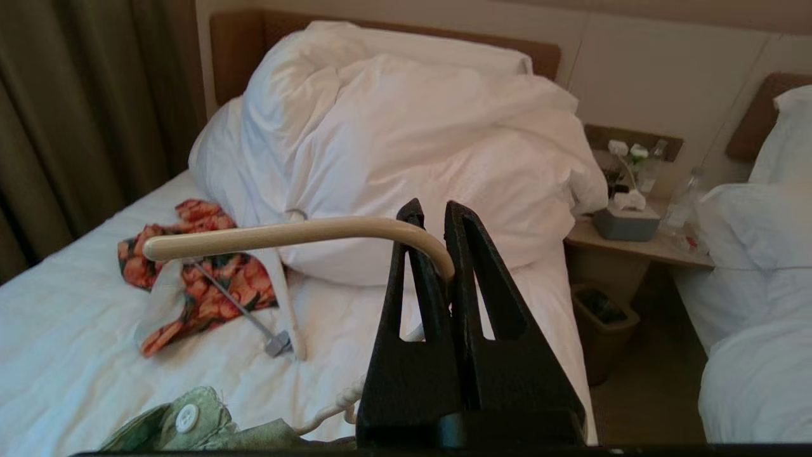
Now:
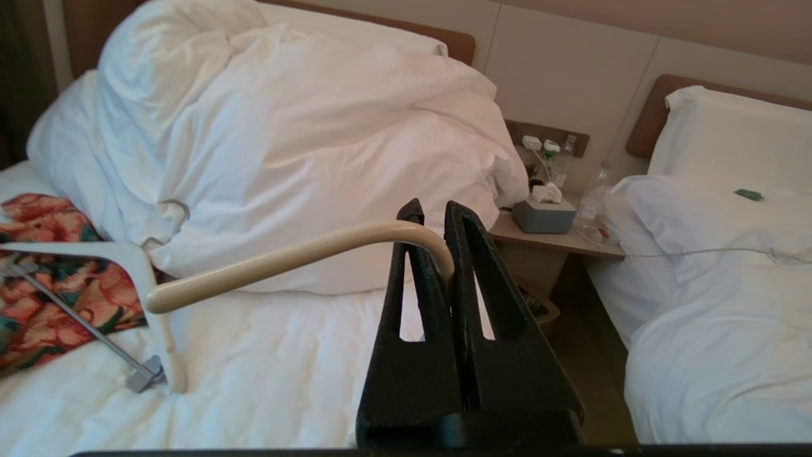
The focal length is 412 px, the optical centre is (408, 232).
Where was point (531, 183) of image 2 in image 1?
[614, 190]
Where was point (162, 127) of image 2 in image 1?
[289, 151]
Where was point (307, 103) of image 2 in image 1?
[402, 129]
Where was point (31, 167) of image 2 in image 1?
[191, 177]
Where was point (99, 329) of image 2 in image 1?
[244, 307]
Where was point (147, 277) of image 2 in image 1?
[277, 270]
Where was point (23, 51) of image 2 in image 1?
[178, 78]
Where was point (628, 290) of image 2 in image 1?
[714, 302]
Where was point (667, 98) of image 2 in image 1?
[776, 99]
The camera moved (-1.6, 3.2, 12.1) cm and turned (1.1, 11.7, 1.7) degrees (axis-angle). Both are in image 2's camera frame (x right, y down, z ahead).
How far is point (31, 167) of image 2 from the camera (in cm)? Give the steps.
In image 1: (191, 177)
Lens distortion: small
Without the rotation = (191, 177) rotated by (-1.1, -11.7, -1.7) degrees = (68, 186)
Parallax in x = 68 - 31 = 37 px
Pixels from centre = 68 - 408 = -340 px
Depth = (focal length * move right - pixels from centre * move ahead) / parallax = (412 * (-1.6) - (-340) * 12.1) / 37 = (-659.2 - (-4114)) / 37 = 3454.8 / 37 = 93.4 cm
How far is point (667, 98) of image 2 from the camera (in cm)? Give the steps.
In image 1: (776, 99)
Lens distortion: small
Without the rotation = (776, 99) rotated by (-1.1, -11.7, -1.7) degrees = (642, 117)
Parallax in x = 642 - 667 = -25 px
Pixels from centre = 642 - 408 = 234 px
Depth = (focal length * move right - pixels from centre * move ahead) / parallax = (412 * (-1.6) - 234 * 12.1) / (-25) = (-659.2 - 2831.4) / (-25) = -3490.6 / (-25) = 139.6 cm
